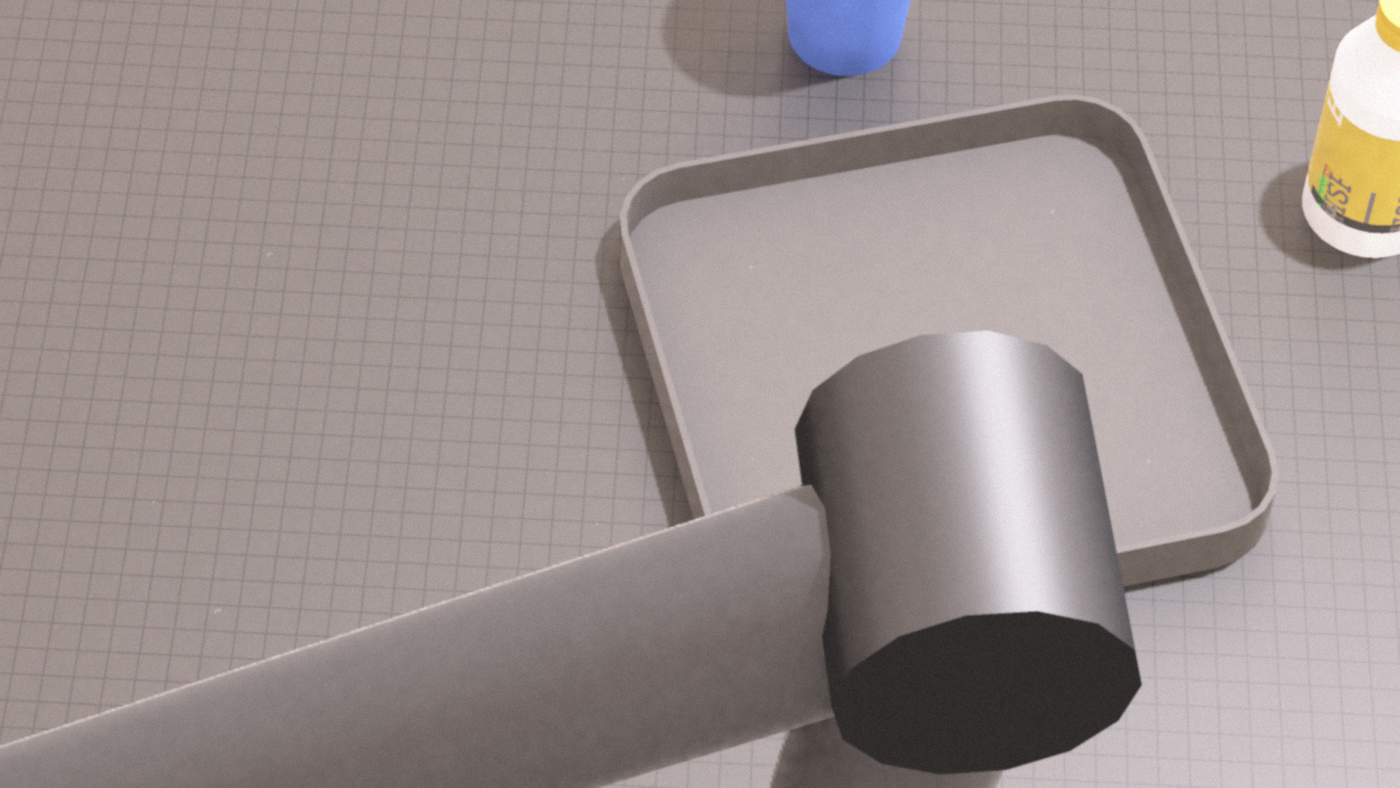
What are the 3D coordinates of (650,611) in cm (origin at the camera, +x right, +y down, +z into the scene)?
(-0.9, 4.1, 70.3)

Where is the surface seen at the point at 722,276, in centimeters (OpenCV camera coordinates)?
(0.9, -4.6, 145.6)

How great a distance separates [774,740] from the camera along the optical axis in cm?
133.7

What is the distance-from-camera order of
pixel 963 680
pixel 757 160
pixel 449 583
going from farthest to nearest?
pixel 757 160, pixel 449 583, pixel 963 680

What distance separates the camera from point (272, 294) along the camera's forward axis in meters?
1.45

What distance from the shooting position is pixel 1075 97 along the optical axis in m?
1.49

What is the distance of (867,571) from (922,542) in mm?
12

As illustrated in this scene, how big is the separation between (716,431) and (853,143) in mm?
141

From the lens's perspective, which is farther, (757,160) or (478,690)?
(757,160)

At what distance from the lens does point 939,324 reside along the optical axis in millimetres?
1444

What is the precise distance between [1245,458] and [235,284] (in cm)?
39.9

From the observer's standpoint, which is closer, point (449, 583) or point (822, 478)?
point (822, 478)

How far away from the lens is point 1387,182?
143.3cm

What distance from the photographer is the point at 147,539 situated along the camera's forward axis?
1.38 metres

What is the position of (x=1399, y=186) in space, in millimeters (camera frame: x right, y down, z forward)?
(272, -81, 1435)

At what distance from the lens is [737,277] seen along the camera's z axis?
4.777 feet

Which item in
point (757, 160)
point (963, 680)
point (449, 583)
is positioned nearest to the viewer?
point (963, 680)

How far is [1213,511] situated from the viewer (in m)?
1.40

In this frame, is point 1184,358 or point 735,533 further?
point 1184,358

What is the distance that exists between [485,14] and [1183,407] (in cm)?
34.0

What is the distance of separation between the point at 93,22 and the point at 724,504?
0.35m

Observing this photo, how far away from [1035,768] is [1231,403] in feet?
0.58

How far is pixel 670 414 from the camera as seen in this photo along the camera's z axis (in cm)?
140.2
